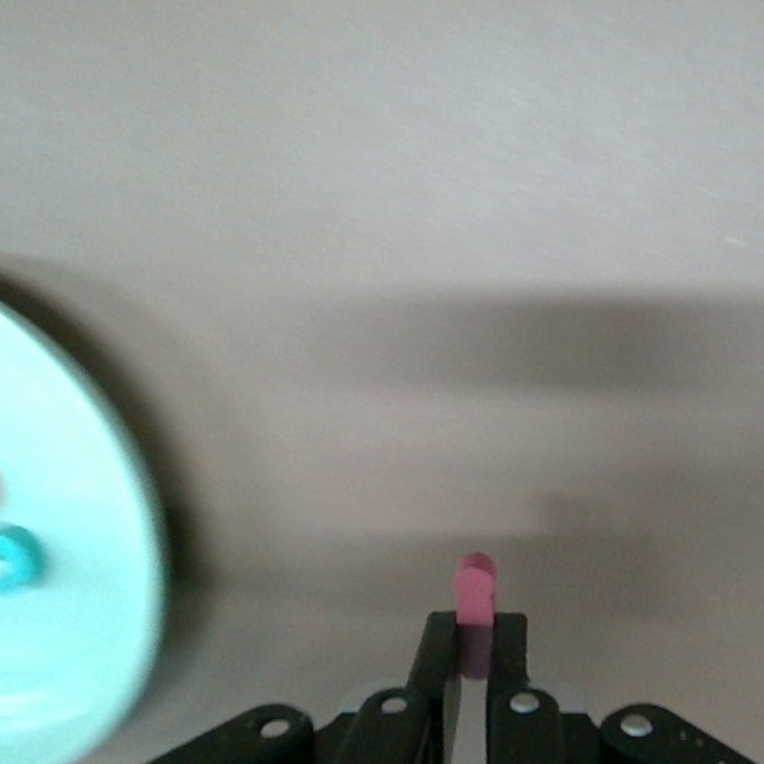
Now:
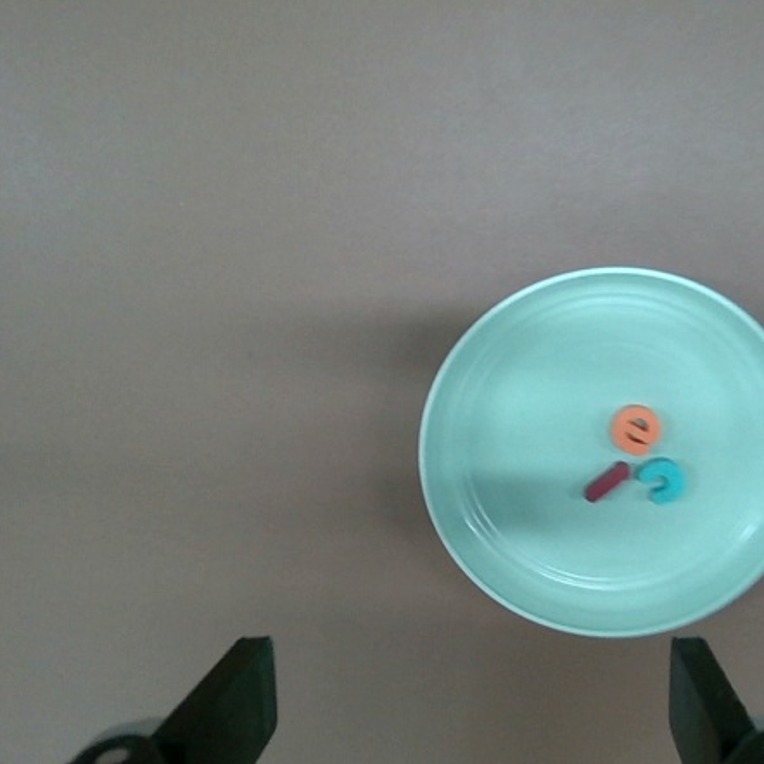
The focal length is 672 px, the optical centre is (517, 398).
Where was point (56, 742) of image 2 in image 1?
out of view
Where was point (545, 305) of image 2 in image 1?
out of view
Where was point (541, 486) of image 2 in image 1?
out of view
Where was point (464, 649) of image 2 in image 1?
out of view
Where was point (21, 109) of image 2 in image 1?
out of view
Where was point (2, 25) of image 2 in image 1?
out of view
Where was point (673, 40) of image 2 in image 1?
out of view
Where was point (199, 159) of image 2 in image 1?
out of view
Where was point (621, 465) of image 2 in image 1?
out of view
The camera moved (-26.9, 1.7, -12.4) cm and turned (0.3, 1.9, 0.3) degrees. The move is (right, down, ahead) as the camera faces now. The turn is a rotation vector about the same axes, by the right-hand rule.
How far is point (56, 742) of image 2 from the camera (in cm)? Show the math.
Match in image 1: out of view, so can't triangulate
Estimated depth ≈ 43.0 cm
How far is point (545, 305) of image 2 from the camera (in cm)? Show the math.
Match in image 1: out of view, so can't triangulate
Estimated depth ≈ 33.6 cm
